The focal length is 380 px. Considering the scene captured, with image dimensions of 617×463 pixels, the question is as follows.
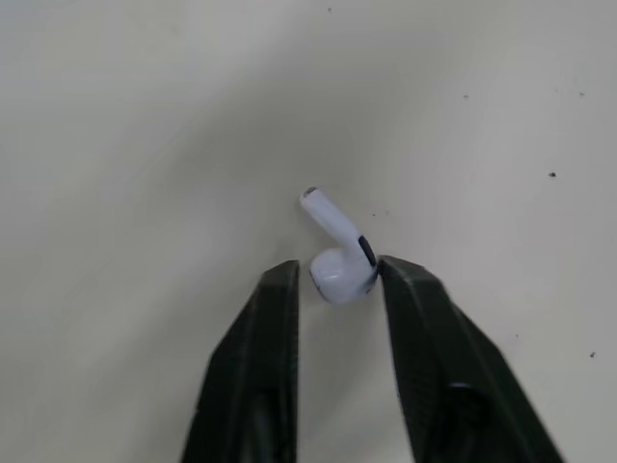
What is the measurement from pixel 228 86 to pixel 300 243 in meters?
0.045

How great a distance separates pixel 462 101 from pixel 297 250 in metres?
0.060

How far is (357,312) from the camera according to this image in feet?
0.341

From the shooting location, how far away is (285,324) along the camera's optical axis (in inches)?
2.81

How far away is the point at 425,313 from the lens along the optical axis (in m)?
0.070

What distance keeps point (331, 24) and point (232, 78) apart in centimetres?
2.9

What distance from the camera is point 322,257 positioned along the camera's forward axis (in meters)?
0.094

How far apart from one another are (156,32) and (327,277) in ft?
0.246

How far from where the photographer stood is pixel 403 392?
0.077 meters

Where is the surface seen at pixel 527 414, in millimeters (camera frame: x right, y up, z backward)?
(36, -30, -62)

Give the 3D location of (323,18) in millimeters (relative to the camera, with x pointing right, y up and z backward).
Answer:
(3, 55, -95)

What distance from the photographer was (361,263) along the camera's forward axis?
0.303 feet

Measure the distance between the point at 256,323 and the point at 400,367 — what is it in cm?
3.2

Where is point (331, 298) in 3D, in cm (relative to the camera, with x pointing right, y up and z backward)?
(0.5, -1.7, -9.7)

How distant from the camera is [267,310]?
0.244ft

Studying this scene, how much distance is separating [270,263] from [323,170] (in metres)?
0.029

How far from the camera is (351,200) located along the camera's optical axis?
10.1 cm

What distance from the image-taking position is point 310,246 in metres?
0.103
